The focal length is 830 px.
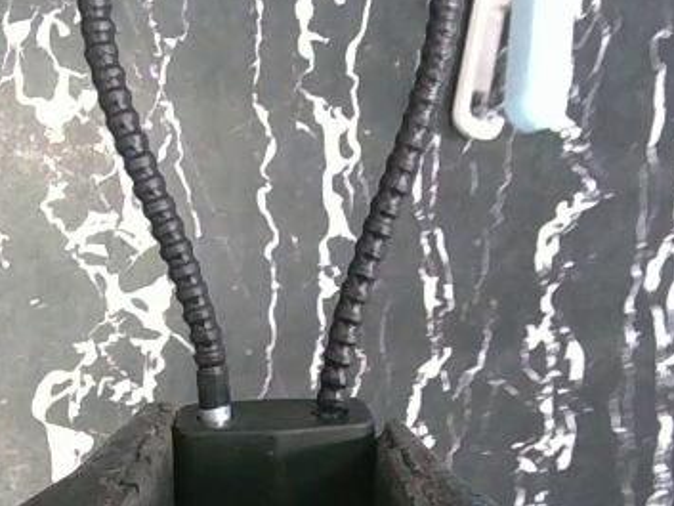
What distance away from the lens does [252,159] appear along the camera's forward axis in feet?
1.183

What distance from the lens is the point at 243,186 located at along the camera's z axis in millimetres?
358

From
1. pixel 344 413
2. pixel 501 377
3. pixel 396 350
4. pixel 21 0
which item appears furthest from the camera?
pixel 501 377

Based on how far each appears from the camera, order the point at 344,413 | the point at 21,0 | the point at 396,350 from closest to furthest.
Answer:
the point at 344,413 < the point at 21,0 < the point at 396,350

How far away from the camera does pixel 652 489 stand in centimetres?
55.8

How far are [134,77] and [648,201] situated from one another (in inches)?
13.64

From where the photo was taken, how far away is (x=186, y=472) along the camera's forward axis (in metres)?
0.126

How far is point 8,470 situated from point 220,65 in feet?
0.602

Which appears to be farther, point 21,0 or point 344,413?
point 21,0

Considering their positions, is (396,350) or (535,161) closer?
(396,350)

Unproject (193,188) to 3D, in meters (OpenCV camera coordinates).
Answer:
(-0.060, -0.026, 0.344)

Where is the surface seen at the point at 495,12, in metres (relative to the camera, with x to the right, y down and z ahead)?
(0.077, -0.118, 0.426)

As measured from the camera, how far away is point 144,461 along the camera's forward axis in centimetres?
11.0

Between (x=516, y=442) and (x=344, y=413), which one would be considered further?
(x=516, y=442)

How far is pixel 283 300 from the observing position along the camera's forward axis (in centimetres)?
37.3

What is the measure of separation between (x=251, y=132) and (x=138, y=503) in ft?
0.901

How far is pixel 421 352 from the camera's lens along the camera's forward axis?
0.425 meters

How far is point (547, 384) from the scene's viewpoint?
48.5 cm

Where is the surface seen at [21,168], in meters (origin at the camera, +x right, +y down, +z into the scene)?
(-0.116, -0.031, 0.301)

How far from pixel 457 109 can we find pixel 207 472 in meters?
0.327

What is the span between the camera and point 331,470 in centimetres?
12.8

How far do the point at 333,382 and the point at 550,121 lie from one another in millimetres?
296

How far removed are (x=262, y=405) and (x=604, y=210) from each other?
41.2 centimetres
